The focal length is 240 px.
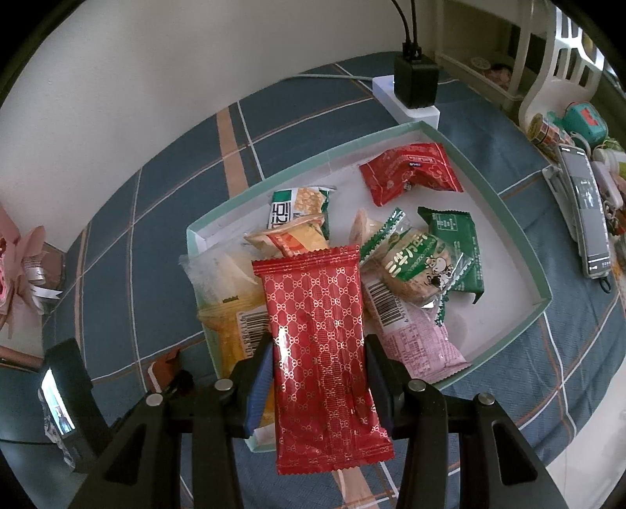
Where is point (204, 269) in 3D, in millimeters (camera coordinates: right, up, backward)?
(-98, 5, -191)

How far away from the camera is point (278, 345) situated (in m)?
0.103

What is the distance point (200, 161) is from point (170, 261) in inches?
6.48

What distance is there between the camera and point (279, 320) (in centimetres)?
10.7

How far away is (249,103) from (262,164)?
0.604ft

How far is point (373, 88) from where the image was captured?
270mm

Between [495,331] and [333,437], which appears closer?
[333,437]

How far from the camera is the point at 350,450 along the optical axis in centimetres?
8.7

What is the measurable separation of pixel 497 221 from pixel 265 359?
9.16 inches

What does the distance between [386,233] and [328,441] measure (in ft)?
0.459

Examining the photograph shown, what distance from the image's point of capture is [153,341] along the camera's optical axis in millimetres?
233

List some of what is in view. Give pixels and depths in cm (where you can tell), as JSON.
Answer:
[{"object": "red packet", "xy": [411, 172], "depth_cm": 17.8}, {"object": "black adapter", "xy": [415, 86], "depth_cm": 18.6}, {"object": "tray", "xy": [520, 235], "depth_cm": 15.6}, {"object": "phone", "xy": [587, 219]}]

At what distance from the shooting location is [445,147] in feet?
0.670

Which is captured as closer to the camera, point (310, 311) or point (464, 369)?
point (310, 311)

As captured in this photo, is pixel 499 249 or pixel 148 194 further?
pixel 148 194

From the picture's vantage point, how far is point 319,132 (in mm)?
270

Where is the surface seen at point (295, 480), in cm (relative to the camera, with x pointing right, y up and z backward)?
(-2.0, -18.8, -15.8)

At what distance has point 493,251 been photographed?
0.182 meters
